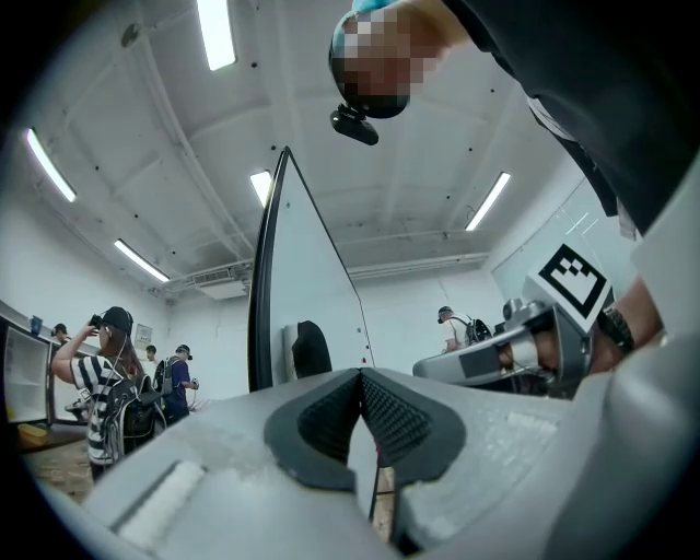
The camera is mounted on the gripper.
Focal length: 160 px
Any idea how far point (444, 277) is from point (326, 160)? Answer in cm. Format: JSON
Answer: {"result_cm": 318.7}
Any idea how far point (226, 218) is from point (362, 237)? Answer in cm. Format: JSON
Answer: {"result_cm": 239.0}
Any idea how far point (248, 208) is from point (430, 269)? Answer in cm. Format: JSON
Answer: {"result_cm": 365.0}
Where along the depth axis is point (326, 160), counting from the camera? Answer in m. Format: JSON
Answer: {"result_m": 1.859}
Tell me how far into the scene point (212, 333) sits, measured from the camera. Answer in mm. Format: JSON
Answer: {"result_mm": 2707}
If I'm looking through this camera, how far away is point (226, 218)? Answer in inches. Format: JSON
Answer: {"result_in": 81.0}
